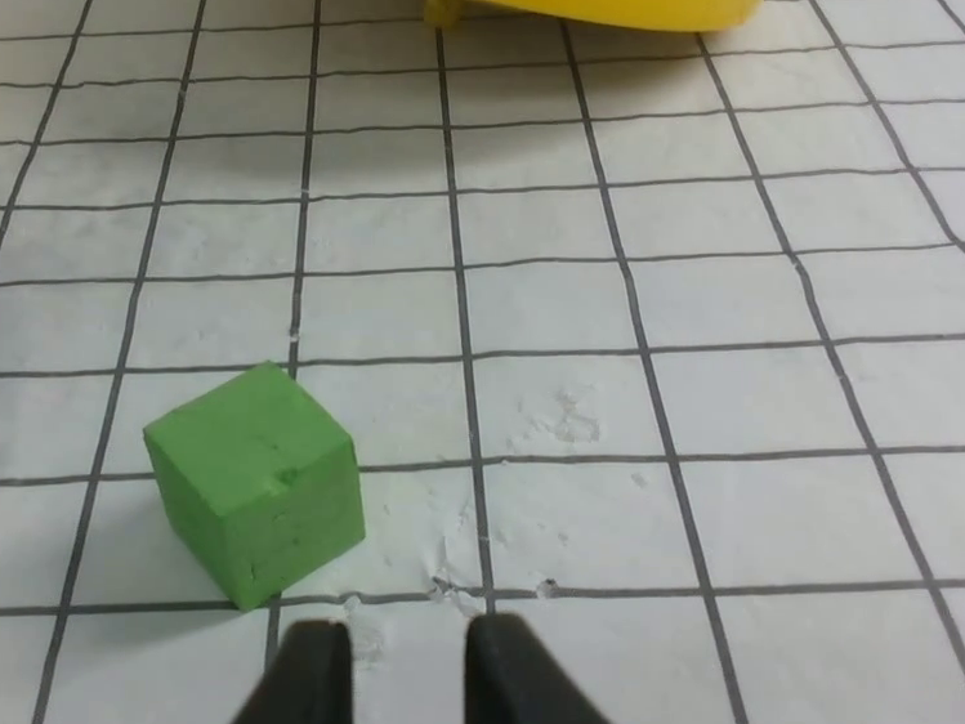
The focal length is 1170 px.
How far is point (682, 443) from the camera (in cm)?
29.7
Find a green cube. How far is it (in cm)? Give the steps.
Location: (248, 447)
Edges: (206, 395), (315, 568)
Span in the image = sqrt((315 - 206)**2 + (568 - 395)**2) = 204 px
Actual span ~ 4.7 cm
Distance = focal length * actual span / span in the image = 1170 * 4.7 / 204 = 27.0 cm
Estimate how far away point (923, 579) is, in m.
0.264
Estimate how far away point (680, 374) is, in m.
0.315
